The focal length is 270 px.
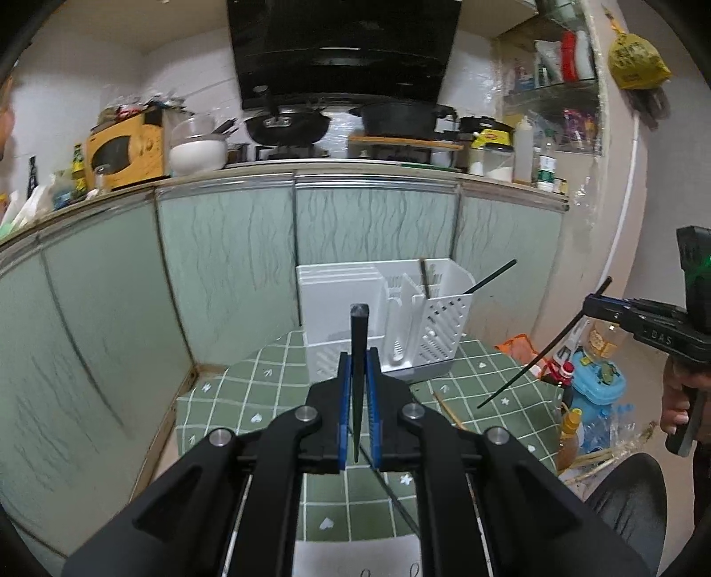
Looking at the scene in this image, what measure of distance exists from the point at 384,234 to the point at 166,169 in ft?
2.769

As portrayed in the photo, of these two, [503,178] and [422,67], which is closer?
[503,178]

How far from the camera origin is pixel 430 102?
3.177 ft

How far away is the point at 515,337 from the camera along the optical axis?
2.701 ft

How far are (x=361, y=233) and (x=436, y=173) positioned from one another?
266 millimetres

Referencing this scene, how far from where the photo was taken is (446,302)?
357 mm

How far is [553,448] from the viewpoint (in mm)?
279

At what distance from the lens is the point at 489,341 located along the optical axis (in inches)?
35.80

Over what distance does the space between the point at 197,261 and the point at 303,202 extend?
376mm

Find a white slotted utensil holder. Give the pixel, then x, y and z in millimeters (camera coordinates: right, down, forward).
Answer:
(400, 320), at (60, 33, 357)

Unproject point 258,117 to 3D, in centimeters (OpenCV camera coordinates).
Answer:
(-31.5, -58.0, 71.6)

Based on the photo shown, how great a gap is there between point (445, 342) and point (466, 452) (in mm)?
352

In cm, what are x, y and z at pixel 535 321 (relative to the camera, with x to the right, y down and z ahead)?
(70.0, 10.1, 89.4)

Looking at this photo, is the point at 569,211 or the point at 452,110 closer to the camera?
the point at 569,211

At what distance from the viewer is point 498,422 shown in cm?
34.0

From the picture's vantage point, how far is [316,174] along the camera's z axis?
65.4 centimetres

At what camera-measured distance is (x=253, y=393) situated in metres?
0.384

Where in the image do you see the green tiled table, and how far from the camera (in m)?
[249, 400], 0.370 m

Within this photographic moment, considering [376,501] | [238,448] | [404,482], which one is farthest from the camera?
[404,482]

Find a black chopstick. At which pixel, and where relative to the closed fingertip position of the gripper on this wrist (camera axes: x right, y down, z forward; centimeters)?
(358, 355), offset (0.2, -0.9, -1.7)
